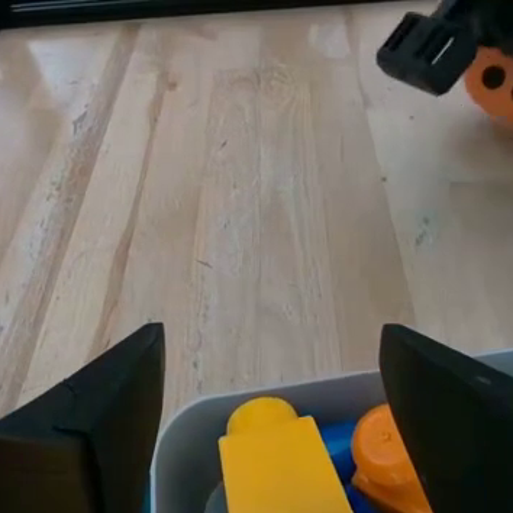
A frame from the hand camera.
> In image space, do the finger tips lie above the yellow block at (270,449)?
yes
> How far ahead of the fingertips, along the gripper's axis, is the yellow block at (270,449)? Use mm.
17
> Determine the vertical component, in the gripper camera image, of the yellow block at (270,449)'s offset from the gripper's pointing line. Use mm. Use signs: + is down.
46
